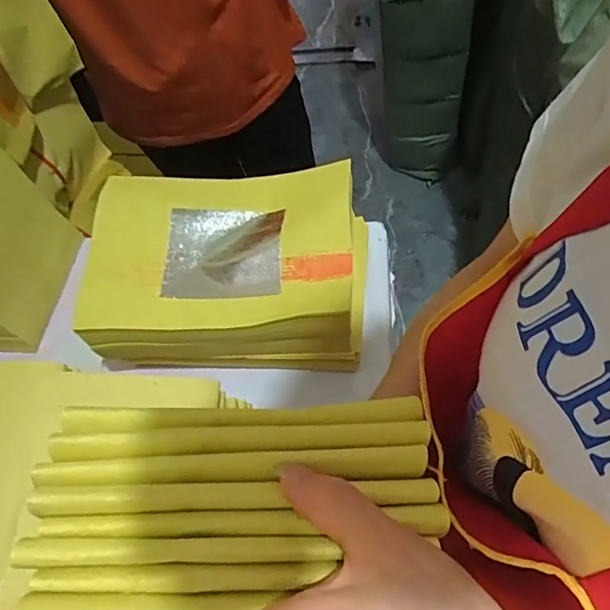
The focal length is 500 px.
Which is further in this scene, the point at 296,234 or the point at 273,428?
the point at 296,234

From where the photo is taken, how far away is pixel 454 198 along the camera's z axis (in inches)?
69.77

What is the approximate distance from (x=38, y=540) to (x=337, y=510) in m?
0.110

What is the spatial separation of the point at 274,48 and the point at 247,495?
105.5cm

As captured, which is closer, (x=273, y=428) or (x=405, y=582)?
(x=405, y=582)

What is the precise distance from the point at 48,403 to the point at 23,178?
29.9cm

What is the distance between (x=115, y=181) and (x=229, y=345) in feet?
0.591

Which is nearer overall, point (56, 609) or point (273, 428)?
point (56, 609)

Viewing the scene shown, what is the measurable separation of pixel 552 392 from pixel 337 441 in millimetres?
96

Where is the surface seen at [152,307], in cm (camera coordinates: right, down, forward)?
(-12.6, 0.3, 44.2)

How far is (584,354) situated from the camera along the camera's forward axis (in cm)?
17.4

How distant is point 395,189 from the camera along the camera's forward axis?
6.214 feet

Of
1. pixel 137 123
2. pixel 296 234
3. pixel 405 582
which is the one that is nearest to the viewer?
pixel 405 582

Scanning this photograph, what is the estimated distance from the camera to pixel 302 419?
231 millimetres

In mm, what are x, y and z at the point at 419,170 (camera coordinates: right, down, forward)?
(439, -511, 1883)

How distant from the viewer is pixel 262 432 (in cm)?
22.4

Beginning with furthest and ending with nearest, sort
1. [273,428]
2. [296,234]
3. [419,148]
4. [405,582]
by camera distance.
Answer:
[419,148], [296,234], [273,428], [405,582]

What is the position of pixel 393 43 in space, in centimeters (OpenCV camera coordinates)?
(24.6, -70.7, 136.5)

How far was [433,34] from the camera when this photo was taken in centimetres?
137.8

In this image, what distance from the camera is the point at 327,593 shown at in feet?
0.559

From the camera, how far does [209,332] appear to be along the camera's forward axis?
442 millimetres

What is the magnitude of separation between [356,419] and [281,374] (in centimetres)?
29.2

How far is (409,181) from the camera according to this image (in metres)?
1.901
